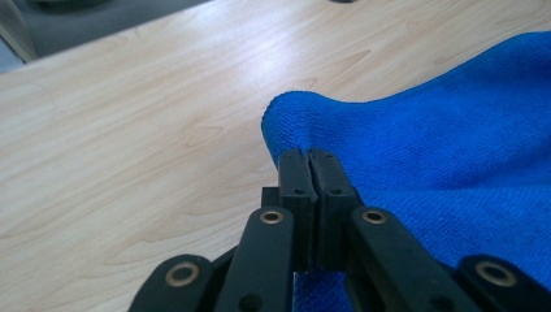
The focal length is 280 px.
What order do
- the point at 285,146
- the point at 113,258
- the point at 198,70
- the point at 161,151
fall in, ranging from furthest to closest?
1. the point at 198,70
2. the point at 161,151
3. the point at 113,258
4. the point at 285,146

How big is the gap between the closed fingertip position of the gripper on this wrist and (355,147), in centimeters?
3.9

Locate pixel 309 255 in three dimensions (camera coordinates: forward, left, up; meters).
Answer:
(0.078, -0.009, -0.027)

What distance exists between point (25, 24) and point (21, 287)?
5.724ft

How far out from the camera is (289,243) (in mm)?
62

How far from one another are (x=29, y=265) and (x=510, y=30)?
0.468 meters

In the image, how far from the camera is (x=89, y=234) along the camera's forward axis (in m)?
0.176

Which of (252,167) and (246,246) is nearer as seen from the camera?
(246,246)

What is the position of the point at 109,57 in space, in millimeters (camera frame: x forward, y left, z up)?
(281, 167, 99)

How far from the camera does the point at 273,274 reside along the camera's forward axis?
54 mm

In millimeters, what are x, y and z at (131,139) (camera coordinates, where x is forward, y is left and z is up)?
(220, 113, 13)

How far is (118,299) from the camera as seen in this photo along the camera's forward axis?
0.508 feet

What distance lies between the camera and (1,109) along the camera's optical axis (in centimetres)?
24.0

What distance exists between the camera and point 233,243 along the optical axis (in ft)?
0.566

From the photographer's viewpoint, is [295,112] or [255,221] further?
[295,112]

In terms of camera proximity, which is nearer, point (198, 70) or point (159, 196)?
point (159, 196)

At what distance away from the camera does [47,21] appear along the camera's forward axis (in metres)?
1.377

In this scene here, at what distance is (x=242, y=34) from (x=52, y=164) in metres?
0.211

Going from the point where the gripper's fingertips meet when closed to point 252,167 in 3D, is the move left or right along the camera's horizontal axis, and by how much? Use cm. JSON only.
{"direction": "left", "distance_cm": 2.6}

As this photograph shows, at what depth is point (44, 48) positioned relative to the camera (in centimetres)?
125.5

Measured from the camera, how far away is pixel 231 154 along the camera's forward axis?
0.211 m

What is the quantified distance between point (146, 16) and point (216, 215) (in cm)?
154.7

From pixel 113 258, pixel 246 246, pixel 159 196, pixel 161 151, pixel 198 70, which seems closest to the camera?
pixel 246 246

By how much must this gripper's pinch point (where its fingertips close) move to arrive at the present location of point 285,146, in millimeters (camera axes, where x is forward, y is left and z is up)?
(5, 6, 12)

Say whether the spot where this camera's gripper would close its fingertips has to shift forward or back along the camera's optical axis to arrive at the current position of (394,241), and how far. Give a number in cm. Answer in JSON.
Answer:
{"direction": "back", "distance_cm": 5.1}

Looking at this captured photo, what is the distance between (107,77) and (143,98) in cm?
5.2

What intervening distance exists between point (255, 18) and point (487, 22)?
0.261 metres
